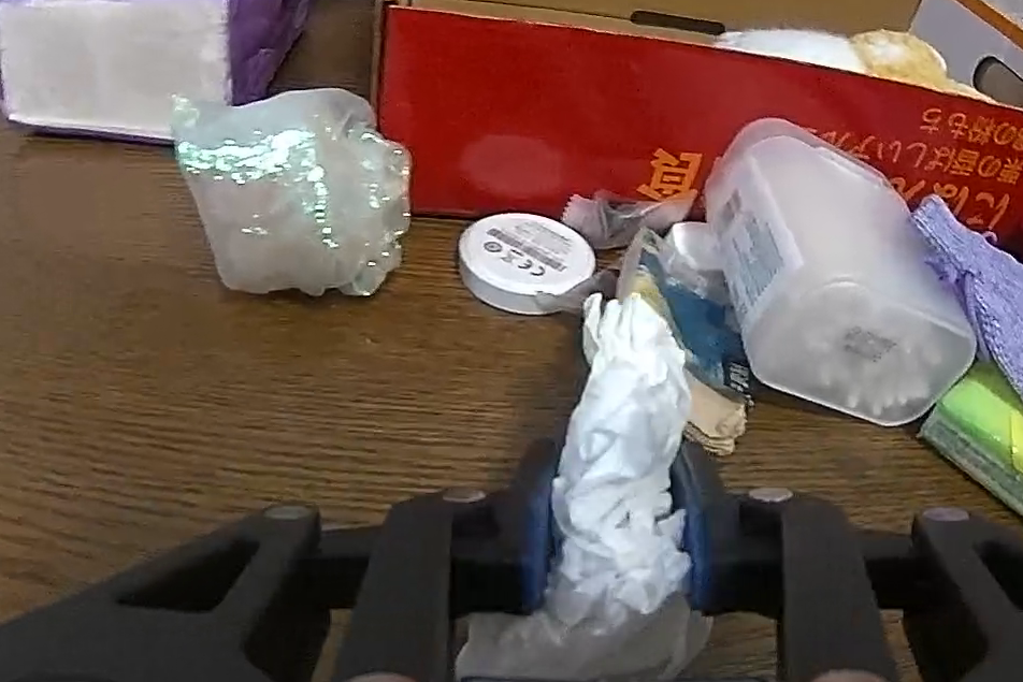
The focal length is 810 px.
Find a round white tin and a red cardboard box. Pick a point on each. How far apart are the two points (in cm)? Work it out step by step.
Round white tin: at (526, 260), depth: about 23.7 cm
Red cardboard box: at (731, 143), depth: about 25.7 cm
Gap across the image: about 7.4 cm
Depth gap = 25.7 - 23.7 = 2.0 cm
Total distance = sqrt(gap across the image^2 + depth gap^2) = sqrt(7.4^2 + 2.0^2) = 7.7 cm
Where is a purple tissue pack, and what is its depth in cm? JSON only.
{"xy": [140, 25], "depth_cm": 22.8}
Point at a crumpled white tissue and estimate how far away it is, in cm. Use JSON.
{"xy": [623, 454], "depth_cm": 12.9}
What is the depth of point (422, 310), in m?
0.22
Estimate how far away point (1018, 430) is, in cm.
20.0
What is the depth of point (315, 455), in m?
0.17
